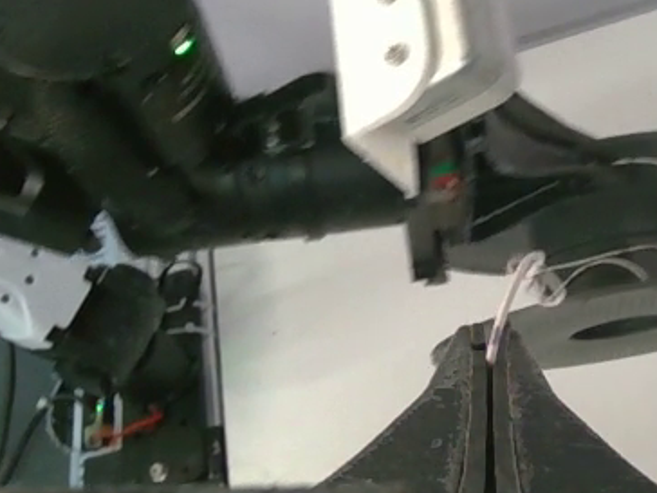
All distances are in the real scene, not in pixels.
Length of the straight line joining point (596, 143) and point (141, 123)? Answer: 185 mm
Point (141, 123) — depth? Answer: 249 mm
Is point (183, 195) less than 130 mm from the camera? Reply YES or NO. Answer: NO
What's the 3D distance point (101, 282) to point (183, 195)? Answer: 334 mm
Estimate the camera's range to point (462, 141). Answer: 253 mm
